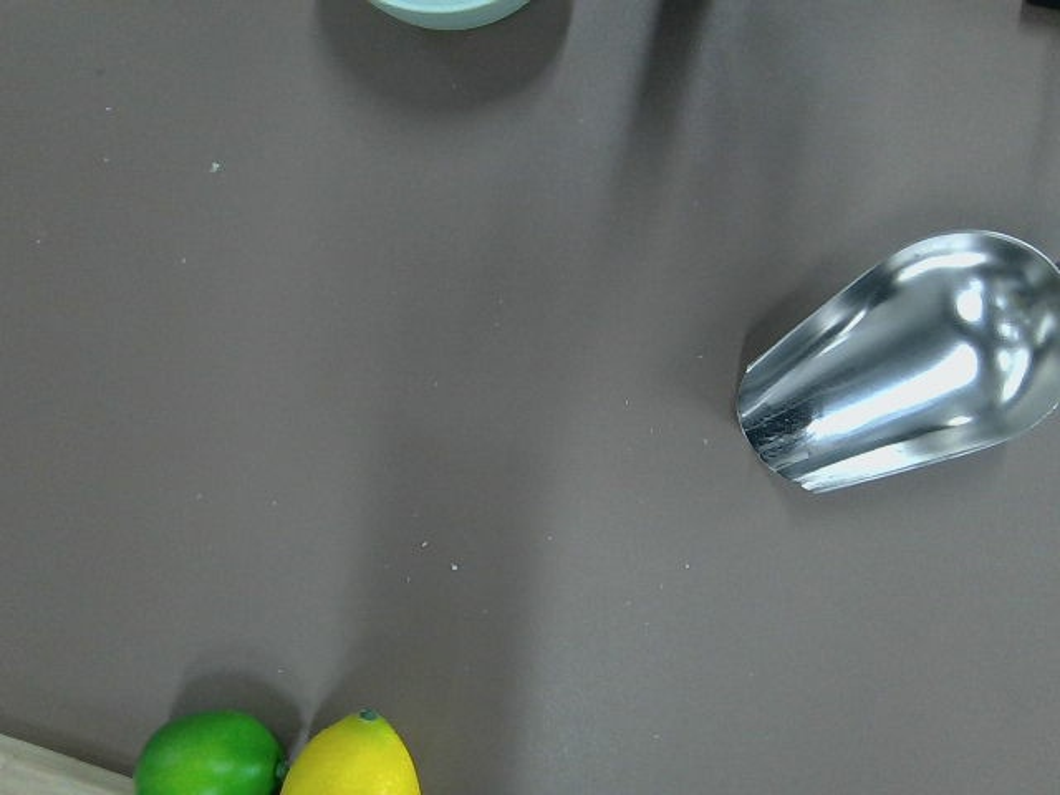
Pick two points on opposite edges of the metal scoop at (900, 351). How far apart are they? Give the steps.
Real size ≈ 9.5 cm
Edge pixels: (877, 265), (931, 463)
Apparent size = sqrt((931 - 877)^2 + (463 - 265)^2) = 205 px
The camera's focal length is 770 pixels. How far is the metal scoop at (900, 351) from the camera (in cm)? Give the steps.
Depth = focal length * real size / apparent size = 770 * 9.5 / 205 = 35.7 cm
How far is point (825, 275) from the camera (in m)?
0.375
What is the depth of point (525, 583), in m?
0.386
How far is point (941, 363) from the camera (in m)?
0.343
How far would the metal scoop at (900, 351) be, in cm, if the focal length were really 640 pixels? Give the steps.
Depth = focal length * real size / apparent size = 640 * 9.5 / 205 = 29.7 cm
